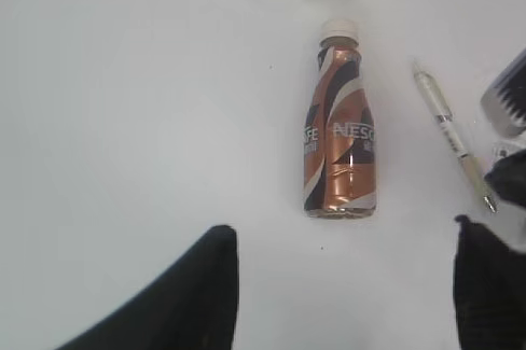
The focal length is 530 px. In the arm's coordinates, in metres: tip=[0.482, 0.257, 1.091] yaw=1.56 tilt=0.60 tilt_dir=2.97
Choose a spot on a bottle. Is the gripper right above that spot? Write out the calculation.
Bottle: at (340, 189)
Where the gripper would land: (297, 246)
Offset right in the image ≈ 0.029 m
Offset up in the image ≈ 0.042 m
Image right, in the arm's axes = (cos(yaw), sin(yaw)) = (cos(1.56), sin(1.56)) = (0.011, 1.000)
Image up, in the arm's axes = (-sin(yaw), cos(yaw)) = (-1.000, 0.011)
Move = offset right · image right + offset up · image up = 0.029 · (0.011, 1.000) + 0.042 · (-1.000, 0.011) = (-0.042, 0.029) m
New position = tip + move = (0.482, 0.257) + (-0.042, 0.029) = (0.440, 0.286) m
Length of the move = √((-0.042)² + 0.029²) = 0.051 m
Lined up (within 0.02 m)? 0.051 ≥ 0.02, so no
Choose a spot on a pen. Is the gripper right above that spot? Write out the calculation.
Pen: at (430, 92)
Where the gripper would land: (297, 246)
Offset right in the image ≈ 0.114 m
Offset up in the image ≈ 0.134 m
Image right, in the arm's axes = (cos(yaw), sin(yaw)) = (cos(1.56), sin(1.56)) = (0.011, 1.000)
Image up, in the arm's axes = (-sin(yaw), cos(yaw)) = (-1.000, 0.011)
Move = offset right · image right + offset up · image up = 0.114 · (0.011, 1.000) + 0.134 · (-1.000, 0.011) = (-0.133, 0.115) m
New position = tip + move = (0.482, 0.257) + (-0.133, 0.115) = (0.349, 0.372) m
Length of the move = √((-0.133)² + 0.115²) = 0.176 m
Lined up (within 0.02 m)? 0.176 ≥ 0.02, so no
